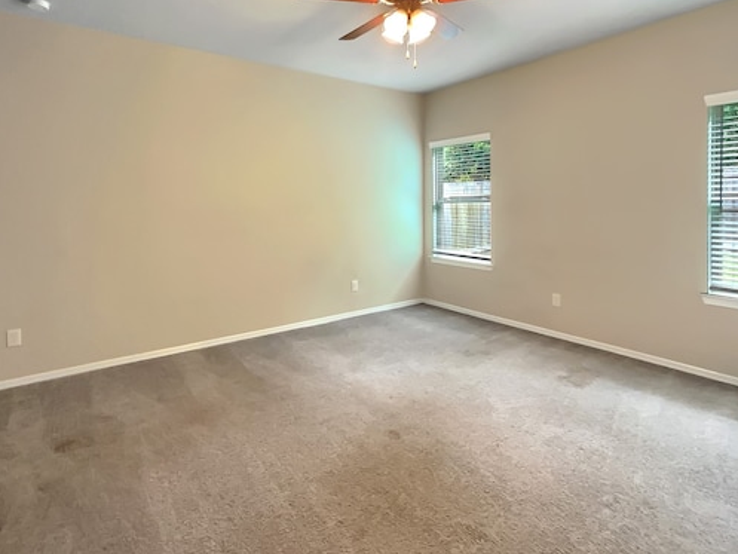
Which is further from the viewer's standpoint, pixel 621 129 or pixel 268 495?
pixel 621 129

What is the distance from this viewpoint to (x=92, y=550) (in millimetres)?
1674

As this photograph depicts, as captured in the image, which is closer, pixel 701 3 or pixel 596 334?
pixel 701 3

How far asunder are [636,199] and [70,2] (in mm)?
4464

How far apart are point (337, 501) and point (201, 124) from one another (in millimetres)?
3252

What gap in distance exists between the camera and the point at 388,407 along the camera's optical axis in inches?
113

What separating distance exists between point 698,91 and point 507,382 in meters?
2.54

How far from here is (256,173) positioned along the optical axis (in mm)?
4110

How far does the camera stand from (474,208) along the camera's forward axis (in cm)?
504

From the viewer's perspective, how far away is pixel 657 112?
337 centimetres

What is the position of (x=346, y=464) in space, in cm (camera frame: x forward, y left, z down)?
(225, 12, 94)

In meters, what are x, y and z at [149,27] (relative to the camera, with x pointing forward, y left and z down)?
(3.12, 1.70, -1.93)

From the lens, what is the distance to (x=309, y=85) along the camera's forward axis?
4.36 meters

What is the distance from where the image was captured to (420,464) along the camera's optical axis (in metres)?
2.26

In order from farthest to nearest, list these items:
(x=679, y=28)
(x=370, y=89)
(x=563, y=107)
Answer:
(x=370, y=89) → (x=563, y=107) → (x=679, y=28)

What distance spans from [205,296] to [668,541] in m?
3.55

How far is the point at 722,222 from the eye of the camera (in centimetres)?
322

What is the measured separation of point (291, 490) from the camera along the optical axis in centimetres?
205

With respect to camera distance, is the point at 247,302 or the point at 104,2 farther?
the point at 247,302

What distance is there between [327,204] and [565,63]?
8.71 feet

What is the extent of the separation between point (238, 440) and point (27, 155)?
259cm

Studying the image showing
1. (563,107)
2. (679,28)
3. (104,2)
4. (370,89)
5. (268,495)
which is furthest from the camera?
(370,89)

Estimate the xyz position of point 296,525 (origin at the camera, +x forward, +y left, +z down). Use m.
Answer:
(1.84, 0.30, 1.01)
